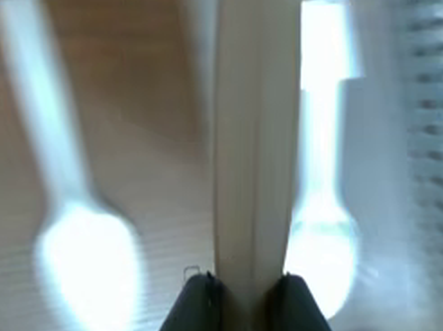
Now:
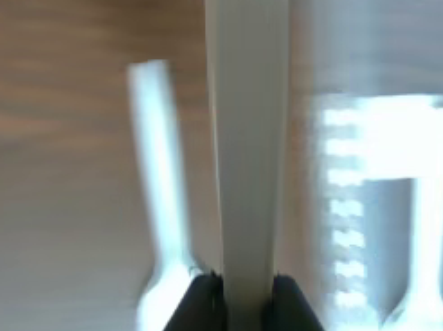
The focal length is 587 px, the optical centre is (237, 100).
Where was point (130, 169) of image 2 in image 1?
[13, 110]
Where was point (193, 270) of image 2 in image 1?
[95, 207]
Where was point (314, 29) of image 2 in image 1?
out of view
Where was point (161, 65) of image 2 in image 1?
out of view
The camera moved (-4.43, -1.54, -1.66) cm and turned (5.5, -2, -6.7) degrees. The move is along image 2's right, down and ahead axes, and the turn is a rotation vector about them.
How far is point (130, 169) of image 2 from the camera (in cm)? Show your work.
Match in image 1: (13, 110)
Lens distortion: small
With the camera's turn undone = (13, 110) rotated by (-5.5, 2, 6.7) degrees = (32, 141)
Parallax in x = 32 - 130 = -98 px
Pixels from centre = 32 - 237 = -205 px
Depth = (focal length · move right - pixels from centre · move ahead) / parallax = (587 · (-4.43) - (-205) · (-1.66)) / (-98) = (-2600.41 - 340.3) / (-98) = -2940.71 / (-98) = 30.0 cm
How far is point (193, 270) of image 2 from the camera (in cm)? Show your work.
Match in image 1: (95, 207)
Lens distortion: small
With the camera's turn undone = (95, 207) rotated by (-5.5, 2, 6.7) degrees = (99, 249)
Parallax in x = 99 - 193 = -94 px
Pixels from centre = 99 - 237 = -138 px
Depth = (focal length · move right - pixels from centre · move ahead) / parallax = (587 · (-4.43) - (-138) · (-1.66)) / (-94) = (-2600.41 - 229.08) / (-94) = -2829.49 / (-94) = 30.1 cm
